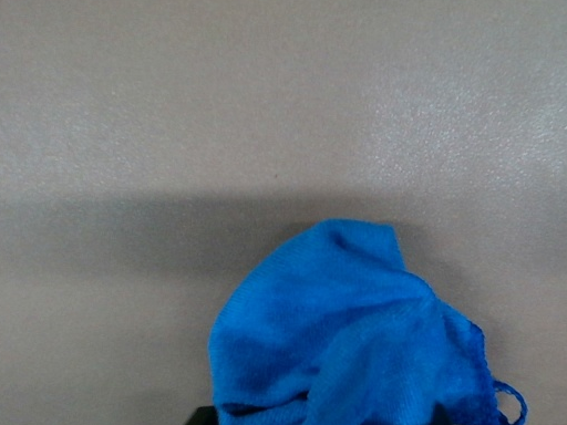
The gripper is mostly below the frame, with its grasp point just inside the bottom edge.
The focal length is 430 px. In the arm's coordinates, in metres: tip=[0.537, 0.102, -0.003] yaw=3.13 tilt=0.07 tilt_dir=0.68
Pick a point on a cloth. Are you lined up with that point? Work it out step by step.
Cloth: pixel (336, 348)
Going straight down, the gripper lands at: (321, 419)
Offset right in the image: about 0.009 m
Offset up in the image: about 0.039 m
Image right, in the arm's axes = (cos(yaw), sin(yaw)) = (cos(3.13), sin(3.13)) = (-1.000, 0.012)
Image up, in the arm's axes = (-sin(yaw), cos(yaw)) = (-0.012, -1.000)
Move = offset right * image right + offset up * image up = 0.009 * (-1.000, 0.012) + 0.039 * (-0.012, -1.000) = (-0.009, -0.039) m
Target = tip + move = (0.537, 0.102) + (-0.009, -0.039) = (0.528, 0.063) m
Length of the move = sqrt((-0.009)^2 + (-0.039)^2) = 0.040 m
Lined up (within 0.02 m)? 0.040 >= 0.02, so no
